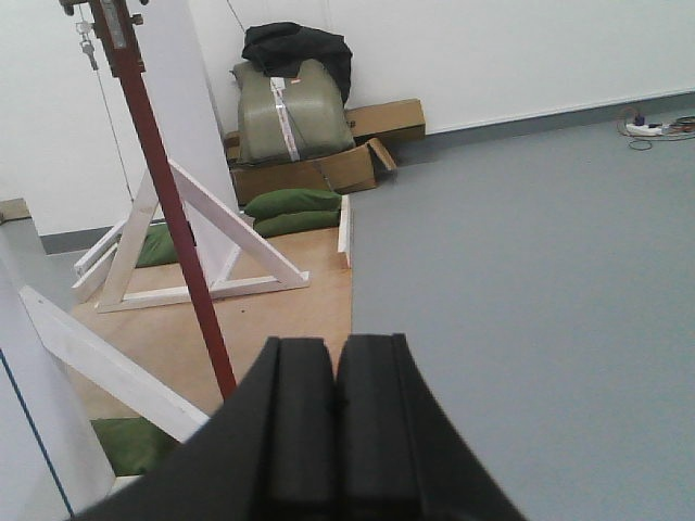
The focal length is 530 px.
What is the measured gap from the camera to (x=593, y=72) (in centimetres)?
323.6

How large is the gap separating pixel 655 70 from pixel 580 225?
1682mm

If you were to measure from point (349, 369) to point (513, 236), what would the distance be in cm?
221.0

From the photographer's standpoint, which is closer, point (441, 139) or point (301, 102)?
point (301, 102)

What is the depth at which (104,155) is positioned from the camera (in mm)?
2679

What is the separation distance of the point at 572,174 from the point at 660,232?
2.423 feet

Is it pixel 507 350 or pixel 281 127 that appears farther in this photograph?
pixel 281 127

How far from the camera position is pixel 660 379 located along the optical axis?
53.13 inches

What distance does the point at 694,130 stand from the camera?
2932 mm

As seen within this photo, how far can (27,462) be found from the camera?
1.03 m

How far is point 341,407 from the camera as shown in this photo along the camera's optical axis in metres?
0.10

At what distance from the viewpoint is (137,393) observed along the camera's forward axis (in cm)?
114.0

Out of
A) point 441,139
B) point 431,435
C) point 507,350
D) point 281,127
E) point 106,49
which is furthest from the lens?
point 441,139

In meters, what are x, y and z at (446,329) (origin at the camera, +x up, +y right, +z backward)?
(-0.291, 0.352, -1.693)

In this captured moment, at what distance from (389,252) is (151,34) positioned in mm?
1226

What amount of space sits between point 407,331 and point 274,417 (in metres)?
1.59

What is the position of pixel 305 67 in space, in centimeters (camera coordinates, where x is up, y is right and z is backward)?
(93.7, -16.2, -296.8)

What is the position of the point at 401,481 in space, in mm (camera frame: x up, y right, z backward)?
(-37, 10, -83)

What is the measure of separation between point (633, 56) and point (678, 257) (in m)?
1.86

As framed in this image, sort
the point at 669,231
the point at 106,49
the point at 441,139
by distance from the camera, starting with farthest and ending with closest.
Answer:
the point at 441,139 > the point at 669,231 > the point at 106,49

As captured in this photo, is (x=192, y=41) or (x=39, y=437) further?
(x=192, y=41)

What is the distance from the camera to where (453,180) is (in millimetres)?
2900

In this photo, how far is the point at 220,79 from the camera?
3.33 m
